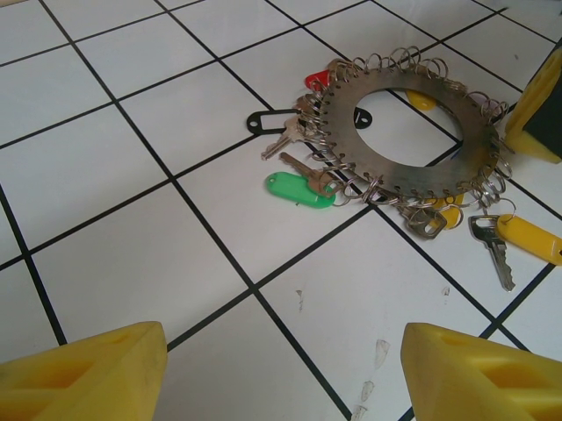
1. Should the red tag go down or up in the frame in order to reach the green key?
down
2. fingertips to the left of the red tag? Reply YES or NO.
YES
